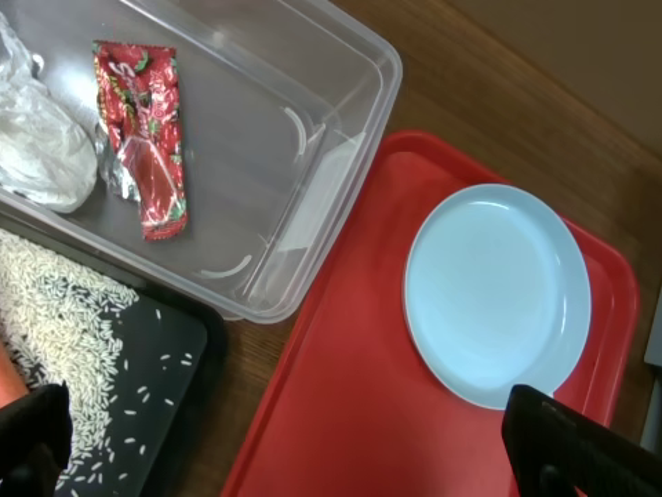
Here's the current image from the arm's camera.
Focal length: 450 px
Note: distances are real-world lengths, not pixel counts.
What is the distance between the spot at [348, 333] and the spot at [42, 402], measured point to point? 28.1 centimeters
Given the spot at [348, 333] and the spot at [130, 249], return the one farther from the camera. the spot at [348, 333]
what depth is the spot at [146, 137] at 29.9 centimeters
Under 3.9 centimeters from the camera, the spot at [42, 402]? True or false? false
Taking 20 centimeters as the threshold, is the spot at [202, 441] beyond it from the camera? True or false? true
Which one is more distant from the lens: the spot at [517, 170] or the spot at [228, 399]? the spot at [517, 170]
